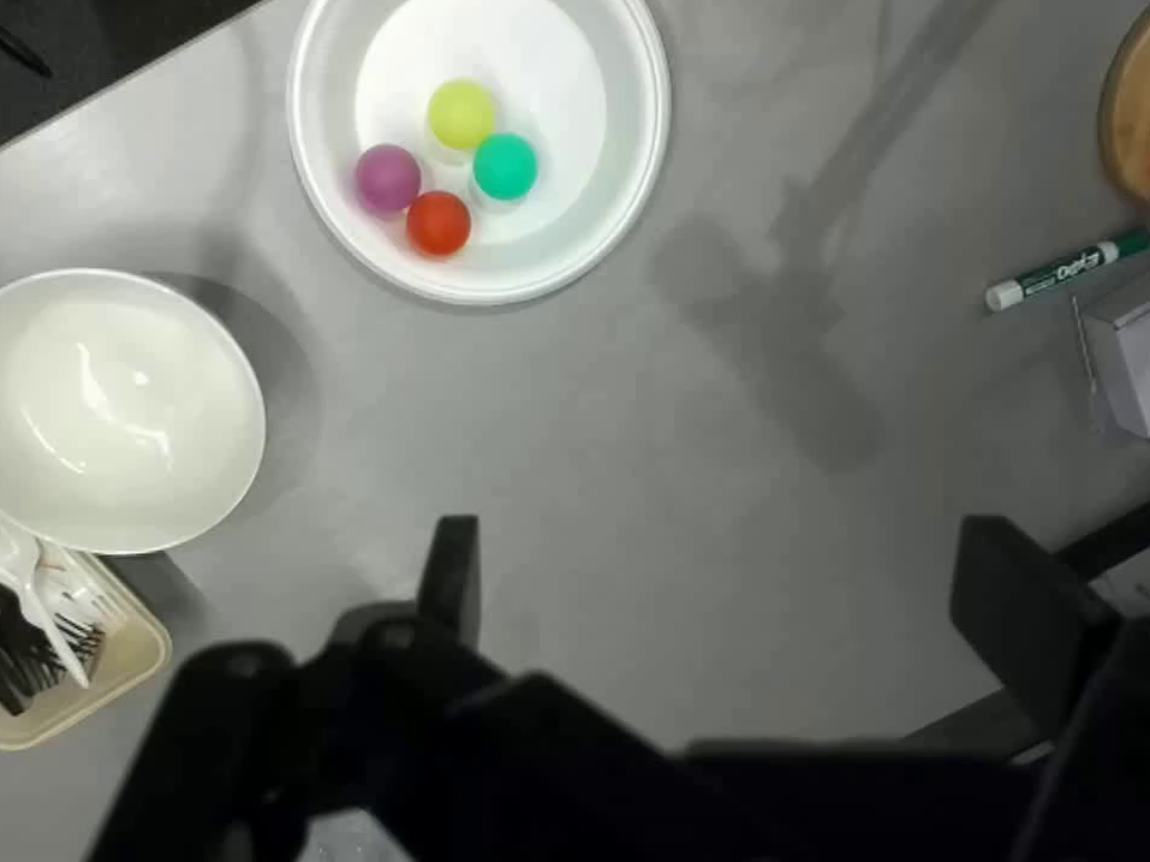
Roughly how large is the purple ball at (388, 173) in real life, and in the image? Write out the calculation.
True span: about 3.9 cm
Opposite edges: (388, 144), (388, 214)
Apparent span = 214 - 144 = 70 px
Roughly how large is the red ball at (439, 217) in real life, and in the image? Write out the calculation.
True span: about 3.8 cm
Opposite edges: (439, 191), (439, 256)
Apparent span = 256 - 191 = 65 px
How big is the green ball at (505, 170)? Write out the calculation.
True span: about 3.8 cm
Opposite edges: (505, 134), (505, 200)
Apparent span = 200 - 134 = 66 px
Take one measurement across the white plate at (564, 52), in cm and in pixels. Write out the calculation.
True span: about 22.3 cm
Opposite edges: (293, 150), (665, 150)
Apparent span = 665 - 293 = 372 px
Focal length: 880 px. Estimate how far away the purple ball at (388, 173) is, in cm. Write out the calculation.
Depth = focal length * true span / apparent span = 880 * 3.9 / 70 = 49.0 cm
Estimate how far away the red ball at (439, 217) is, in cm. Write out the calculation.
Depth = focal length * true span / apparent span = 880 * 3.8 / 65 = 51.4 cm
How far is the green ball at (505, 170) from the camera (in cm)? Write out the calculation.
Depth = focal length * true span / apparent span = 880 * 3.8 / 66 = 50.7 cm
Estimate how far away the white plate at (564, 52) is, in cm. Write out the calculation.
Depth = focal length * true span / apparent span = 880 * 22.3 / 372 = 52.8 cm
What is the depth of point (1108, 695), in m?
0.095
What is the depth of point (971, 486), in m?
0.699
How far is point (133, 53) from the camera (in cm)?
116.2
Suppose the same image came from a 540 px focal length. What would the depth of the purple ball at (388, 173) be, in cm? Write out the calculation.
Depth = focal length * true span / apparent span = 540 * 3.9 / 70 = 30.1 cm
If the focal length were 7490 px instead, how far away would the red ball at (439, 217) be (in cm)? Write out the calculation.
Depth = focal length * true span / apparent span = 7490 * 3.8 / 65 = 437.9 cm
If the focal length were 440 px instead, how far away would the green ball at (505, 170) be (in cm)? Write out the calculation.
Depth = focal length * true span / apparent span = 440 * 3.8 / 66 = 25.3 cm
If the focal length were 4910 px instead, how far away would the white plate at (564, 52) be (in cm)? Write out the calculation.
Depth = focal length * true span / apparent span = 4910 * 22.3 / 372 = 294.3 cm
